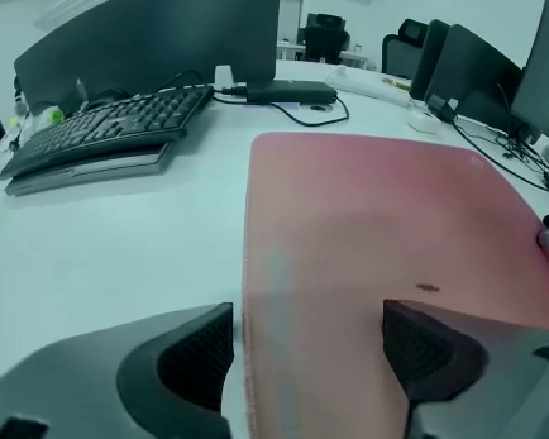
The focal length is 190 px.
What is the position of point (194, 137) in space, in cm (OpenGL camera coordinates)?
(-11.3, 11.1, -24.8)

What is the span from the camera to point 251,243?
0.15 metres

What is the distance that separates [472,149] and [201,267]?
49.8 cm

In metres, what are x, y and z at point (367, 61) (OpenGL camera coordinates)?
(1.239, 2.303, -2.020)

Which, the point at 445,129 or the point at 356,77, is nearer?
the point at 445,129

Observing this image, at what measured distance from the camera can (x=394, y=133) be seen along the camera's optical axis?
0.27m

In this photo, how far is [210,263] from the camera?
13.6 centimetres

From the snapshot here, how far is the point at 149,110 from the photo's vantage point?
208 millimetres

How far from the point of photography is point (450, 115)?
0.31m

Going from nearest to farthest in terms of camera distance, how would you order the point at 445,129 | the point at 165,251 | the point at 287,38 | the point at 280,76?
the point at 165,251
the point at 445,129
the point at 280,76
the point at 287,38

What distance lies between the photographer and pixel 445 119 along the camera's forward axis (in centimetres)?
32.9

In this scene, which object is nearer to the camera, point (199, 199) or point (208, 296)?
point (208, 296)

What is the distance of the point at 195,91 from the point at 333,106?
248mm

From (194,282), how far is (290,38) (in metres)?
3.53

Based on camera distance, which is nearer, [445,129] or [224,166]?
[224,166]

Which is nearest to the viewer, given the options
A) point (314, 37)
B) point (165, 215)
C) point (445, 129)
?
point (165, 215)

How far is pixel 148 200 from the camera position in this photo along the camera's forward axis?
0.18m

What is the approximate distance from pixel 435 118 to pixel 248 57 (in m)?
0.41

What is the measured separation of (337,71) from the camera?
406 mm

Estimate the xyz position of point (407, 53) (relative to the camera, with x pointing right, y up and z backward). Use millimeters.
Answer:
(835, 1122, -810)

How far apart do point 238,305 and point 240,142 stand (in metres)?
0.19

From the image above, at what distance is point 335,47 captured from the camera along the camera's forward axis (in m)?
1.67

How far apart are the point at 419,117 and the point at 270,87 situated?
292mm
